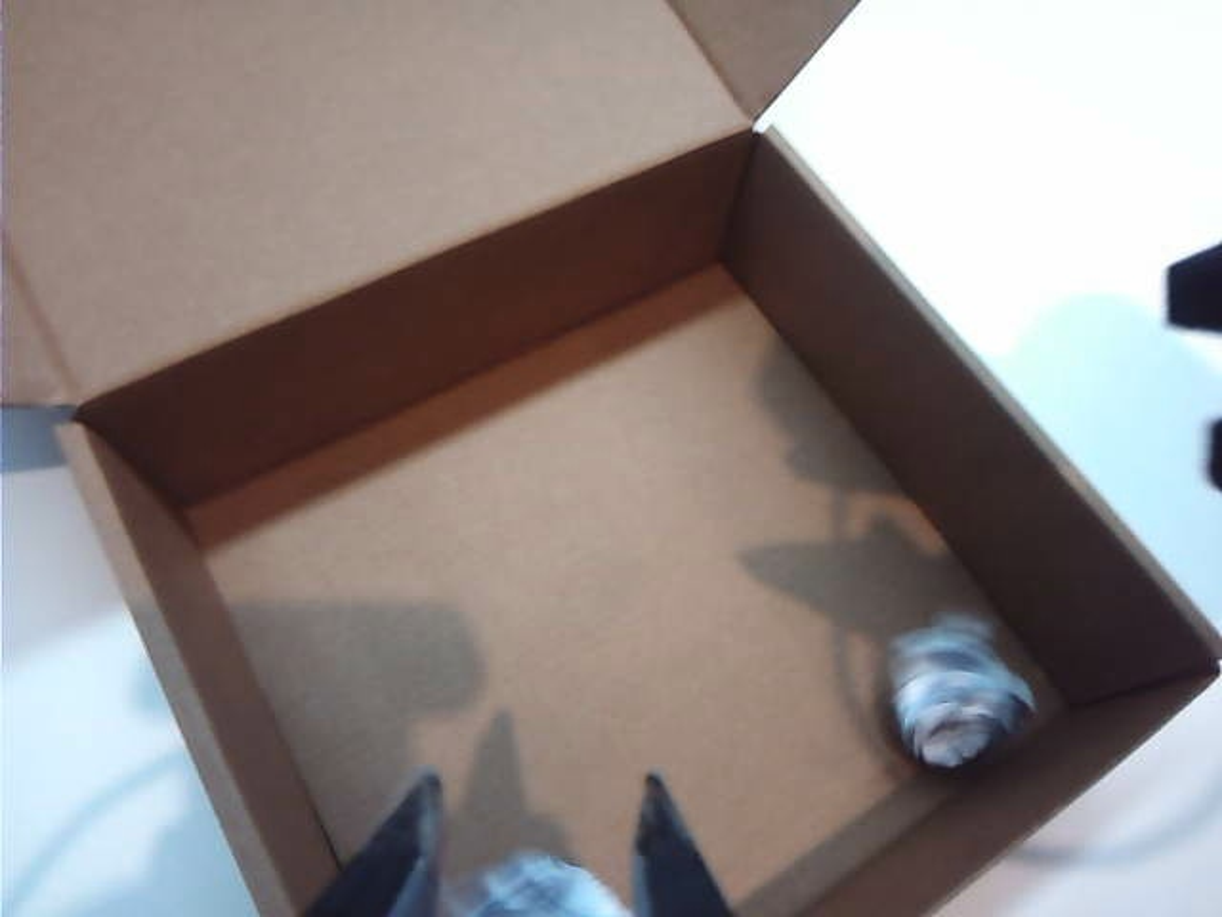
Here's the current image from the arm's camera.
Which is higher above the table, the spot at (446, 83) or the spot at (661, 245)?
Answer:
The spot at (446, 83)
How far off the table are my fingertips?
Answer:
Roughly 14.9 cm
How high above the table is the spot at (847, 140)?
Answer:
Roughly 0.0 cm
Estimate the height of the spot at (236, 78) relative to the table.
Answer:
Roughly 6.8 cm
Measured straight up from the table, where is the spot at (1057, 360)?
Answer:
Roughly 0.0 cm
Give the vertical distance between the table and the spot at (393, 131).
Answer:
Roughly 6.4 cm
